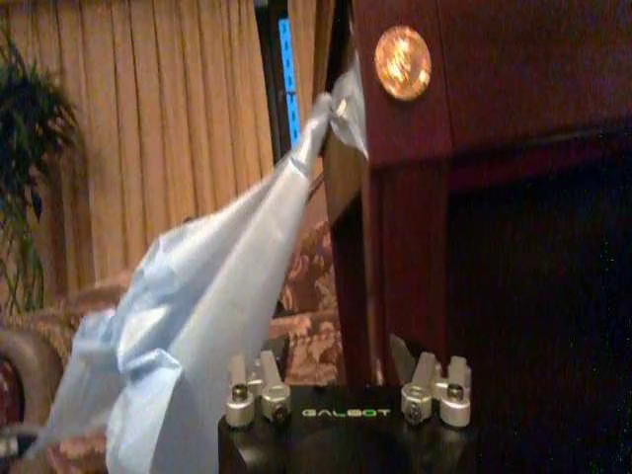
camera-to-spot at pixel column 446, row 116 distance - 26 cm.
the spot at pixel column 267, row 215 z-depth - 28 cm.
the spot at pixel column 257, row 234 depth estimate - 28 cm.
